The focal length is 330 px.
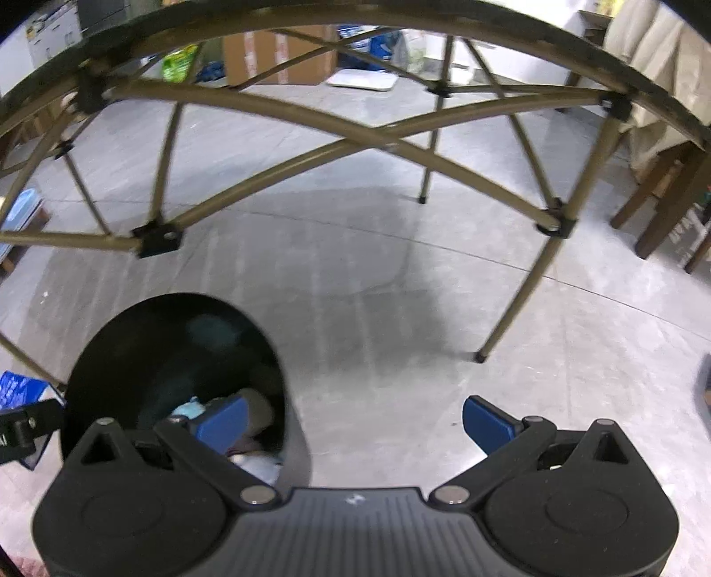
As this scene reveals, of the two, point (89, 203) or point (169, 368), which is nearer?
point (169, 368)

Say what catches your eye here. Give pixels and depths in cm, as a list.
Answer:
- bin [133, 346]: 27.9 cm
- grey concrete floor [400, 275]: 64.4 cm

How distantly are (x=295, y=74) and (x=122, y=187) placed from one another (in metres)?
0.971

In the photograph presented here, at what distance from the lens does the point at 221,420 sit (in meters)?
0.105

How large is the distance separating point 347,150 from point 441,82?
458 mm

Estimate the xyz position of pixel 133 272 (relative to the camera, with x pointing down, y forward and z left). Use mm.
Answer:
(-111, 624, 511)

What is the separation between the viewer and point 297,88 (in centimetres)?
124.1

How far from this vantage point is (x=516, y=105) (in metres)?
0.189

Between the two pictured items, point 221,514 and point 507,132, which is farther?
point 507,132

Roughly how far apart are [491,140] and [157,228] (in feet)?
3.937

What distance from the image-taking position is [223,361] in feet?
1.216

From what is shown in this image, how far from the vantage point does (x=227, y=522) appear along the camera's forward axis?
0.048 metres

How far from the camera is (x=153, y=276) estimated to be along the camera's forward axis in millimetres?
620

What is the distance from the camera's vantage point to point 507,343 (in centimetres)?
57.4

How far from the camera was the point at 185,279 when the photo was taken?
61.7 cm

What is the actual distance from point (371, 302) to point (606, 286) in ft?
2.044

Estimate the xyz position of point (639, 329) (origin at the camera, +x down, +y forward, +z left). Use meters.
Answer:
(0.023, 0.611, -0.713)

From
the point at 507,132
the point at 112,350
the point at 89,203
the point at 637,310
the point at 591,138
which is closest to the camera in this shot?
the point at 112,350
